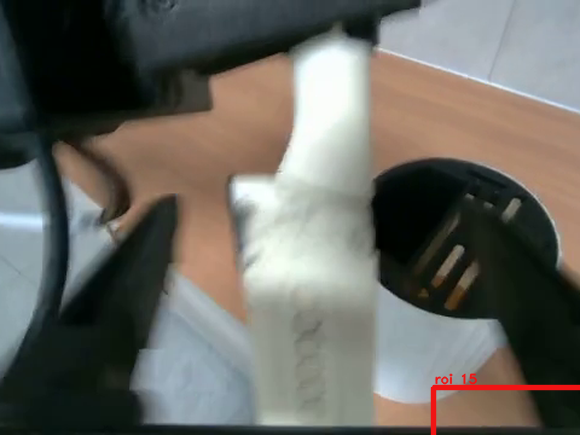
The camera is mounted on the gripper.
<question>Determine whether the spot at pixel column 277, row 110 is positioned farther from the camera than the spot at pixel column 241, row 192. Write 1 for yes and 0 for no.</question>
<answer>1</answer>
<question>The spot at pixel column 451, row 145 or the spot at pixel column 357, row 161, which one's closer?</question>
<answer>The spot at pixel column 357, row 161, it seems.</answer>
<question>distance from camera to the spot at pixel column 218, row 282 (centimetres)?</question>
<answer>Approximately 53.3cm.</answer>
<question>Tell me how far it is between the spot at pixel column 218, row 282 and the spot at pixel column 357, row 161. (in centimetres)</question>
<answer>I get 44.0cm.</answer>
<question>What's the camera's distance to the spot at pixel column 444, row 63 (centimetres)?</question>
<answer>Depth: 74.8cm.</answer>
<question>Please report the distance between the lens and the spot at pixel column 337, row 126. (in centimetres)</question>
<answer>It's 11.9cm away.</answer>
